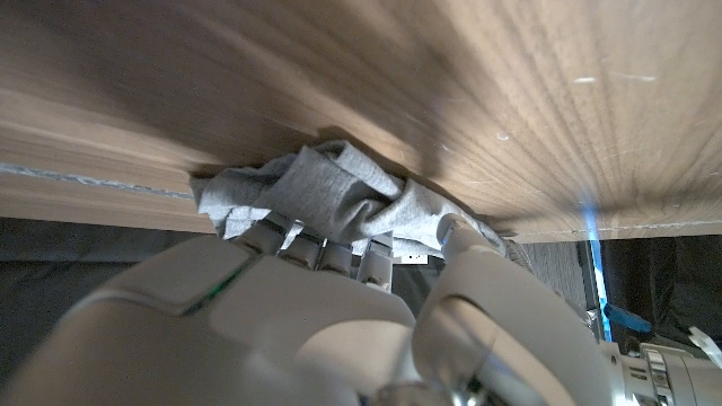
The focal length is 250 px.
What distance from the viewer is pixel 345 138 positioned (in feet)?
0.331

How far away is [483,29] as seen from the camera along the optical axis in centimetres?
5.7

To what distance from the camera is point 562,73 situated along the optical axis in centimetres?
6.9

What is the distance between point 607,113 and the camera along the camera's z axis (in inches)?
3.39

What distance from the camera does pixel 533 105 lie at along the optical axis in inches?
3.24

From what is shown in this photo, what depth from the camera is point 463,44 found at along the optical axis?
0.060m
